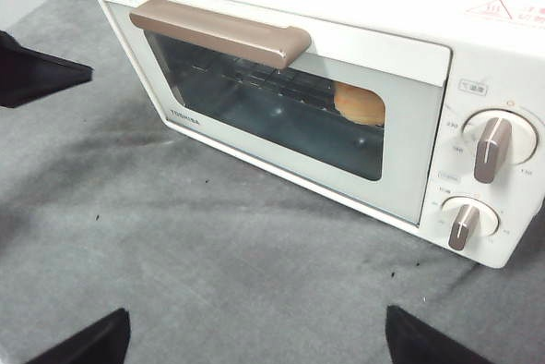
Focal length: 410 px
Operator: Question for the scene: gripper goes 11cm ahead in its facing direction — is the handle seen at (263, 43) still beyond it? Return a boolean.
Robot: true
Operator: Relative to my fingertips, how far to the side is the bread?
Robot: 7.2cm to the right
Operator: With depth held fixed, what translation aligns the gripper with the red-and-white warning sticker?
Robot: 12.1cm to the right / 9.2cm up
Operator: fingertips to the red-and-white warning sticker, forward component along the approach axis only?
Robot: 11.0cm
Operator: lateral delta fingertips to the handle seen at (263, 43)
Robot: 0.3cm to the right
Operator: Would the hand remain short of the bread following a 16cm forward move along its axis? Return a boolean.
Robot: true
